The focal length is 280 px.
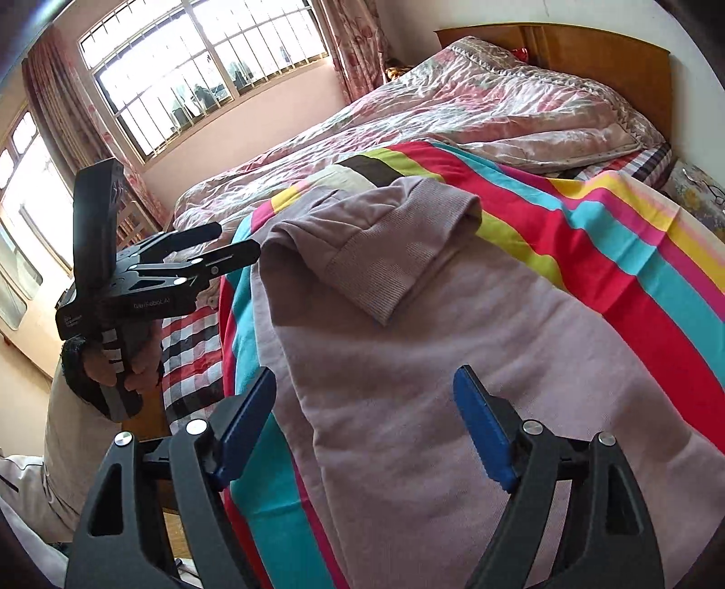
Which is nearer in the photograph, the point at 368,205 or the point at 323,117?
the point at 368,205

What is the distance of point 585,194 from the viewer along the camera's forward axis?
27.1cm

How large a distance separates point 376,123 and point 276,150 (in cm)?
51.1

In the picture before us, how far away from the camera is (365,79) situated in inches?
60.22

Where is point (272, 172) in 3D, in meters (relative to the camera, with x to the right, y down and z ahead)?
(-0.384, -0.523, 1.022)

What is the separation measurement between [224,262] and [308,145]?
4.066 feet

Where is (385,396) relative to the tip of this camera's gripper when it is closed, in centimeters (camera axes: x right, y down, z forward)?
(1.3, 2.8, 4.8)

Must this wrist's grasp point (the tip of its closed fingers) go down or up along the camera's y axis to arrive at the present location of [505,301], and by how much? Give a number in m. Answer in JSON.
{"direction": "up", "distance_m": 0.035}

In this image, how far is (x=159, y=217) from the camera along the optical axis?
147.1 cm

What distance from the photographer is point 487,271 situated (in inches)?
7.84

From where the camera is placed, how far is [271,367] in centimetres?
22.1

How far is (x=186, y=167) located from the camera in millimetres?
1553

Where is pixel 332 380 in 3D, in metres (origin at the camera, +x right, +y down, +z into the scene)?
(-0.023, 0.058, 0.195)

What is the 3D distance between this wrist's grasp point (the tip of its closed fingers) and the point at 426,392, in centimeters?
6.0

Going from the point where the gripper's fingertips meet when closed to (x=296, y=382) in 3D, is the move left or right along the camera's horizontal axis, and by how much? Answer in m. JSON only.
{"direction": "left", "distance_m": 0.053}

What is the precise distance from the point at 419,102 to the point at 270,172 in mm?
794

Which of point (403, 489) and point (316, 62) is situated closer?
point (403, 489)

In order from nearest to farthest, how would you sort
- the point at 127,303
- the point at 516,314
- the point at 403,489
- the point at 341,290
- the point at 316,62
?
the point at 127,303 < the point at 403,489 < the point at 516,314 < the point at 341,290 < the point at 316,62

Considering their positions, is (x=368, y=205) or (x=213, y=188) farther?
(x=213, y=188)

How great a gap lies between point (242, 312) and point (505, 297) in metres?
0.293

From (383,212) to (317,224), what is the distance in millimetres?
58

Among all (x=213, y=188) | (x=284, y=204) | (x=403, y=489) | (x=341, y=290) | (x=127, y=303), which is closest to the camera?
(x=127, y=303)

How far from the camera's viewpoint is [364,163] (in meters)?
0.396

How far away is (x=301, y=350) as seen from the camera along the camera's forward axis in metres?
0.214

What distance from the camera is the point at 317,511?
0.145 meters

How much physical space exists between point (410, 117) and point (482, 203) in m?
0.961

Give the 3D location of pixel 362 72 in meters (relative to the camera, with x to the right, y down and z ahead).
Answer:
(-0.016, -1.608, 1.492)
